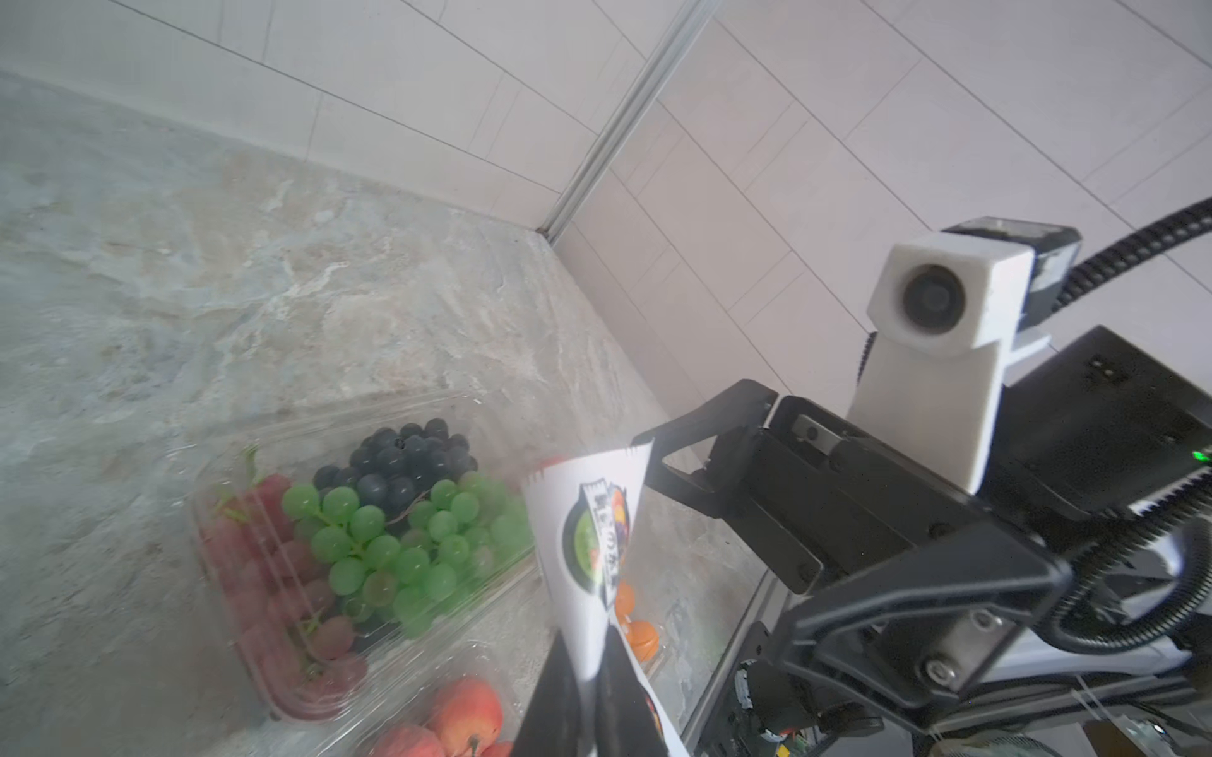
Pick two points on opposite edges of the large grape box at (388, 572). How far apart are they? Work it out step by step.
Actual span: about 19.1 cm
Edge pixels: (330, 411), (423, 667)
Span in the image = sqrt((423 - 330)^2 + (667 - 411)^2) = 272 px
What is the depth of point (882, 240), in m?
0.577
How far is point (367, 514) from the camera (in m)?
0.245
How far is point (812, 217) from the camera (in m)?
0.620
